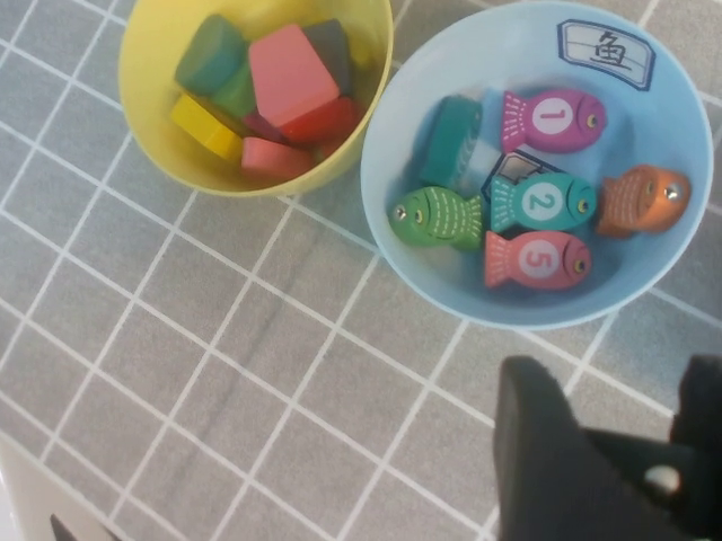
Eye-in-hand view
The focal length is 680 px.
What is the distance between the camera and the spot at (264, 214)? Tell me briefly. 32.0 cm, roughly.
What depth does the camera see the spot at (593, 327) at? Tell me briefly. 27.2 cm.
I'm wondering how far the spot at (560, 471) is from the spot at (207, 115). Tell me briefly. It's about 25.1 cm.
